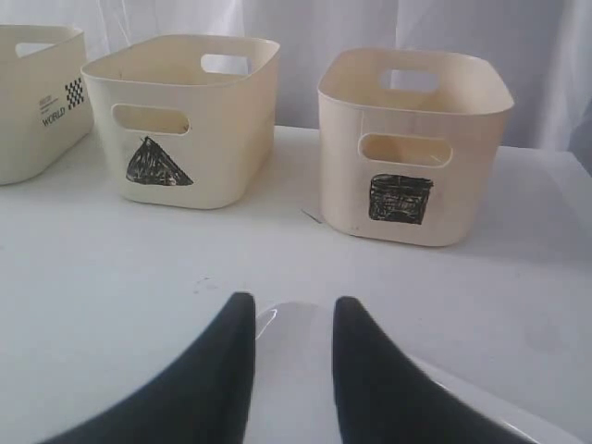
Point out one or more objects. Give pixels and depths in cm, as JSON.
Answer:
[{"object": "large white square plate", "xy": [294, 370], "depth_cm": 33.2}, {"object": "triangle bin", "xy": [222, 139], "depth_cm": 47.3}]

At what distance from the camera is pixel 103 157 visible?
648 mm

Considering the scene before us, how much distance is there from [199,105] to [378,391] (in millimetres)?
402

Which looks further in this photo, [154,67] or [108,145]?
[154,67]

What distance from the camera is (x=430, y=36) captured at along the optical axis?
719mm

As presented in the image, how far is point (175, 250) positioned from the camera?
1.504 ft

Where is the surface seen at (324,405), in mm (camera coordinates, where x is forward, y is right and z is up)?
(307, 20, -136)

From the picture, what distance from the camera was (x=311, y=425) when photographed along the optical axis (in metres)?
0.295

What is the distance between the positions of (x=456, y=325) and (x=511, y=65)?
0.524 meters

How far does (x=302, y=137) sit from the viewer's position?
0.724 metres

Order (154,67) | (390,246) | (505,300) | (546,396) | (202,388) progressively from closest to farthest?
(202,388)
(546,396)
(505,300)
(390,246)
(154,67)

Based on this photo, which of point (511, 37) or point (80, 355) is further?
point (511, 37)

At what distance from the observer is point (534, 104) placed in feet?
2.485

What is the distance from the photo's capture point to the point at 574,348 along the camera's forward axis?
0.353m

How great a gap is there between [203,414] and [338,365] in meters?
0.051

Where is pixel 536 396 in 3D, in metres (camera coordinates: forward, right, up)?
(0.316, 0.165, -0.133)

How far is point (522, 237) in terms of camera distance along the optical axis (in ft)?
1.587

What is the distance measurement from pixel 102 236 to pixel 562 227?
49.5 cm
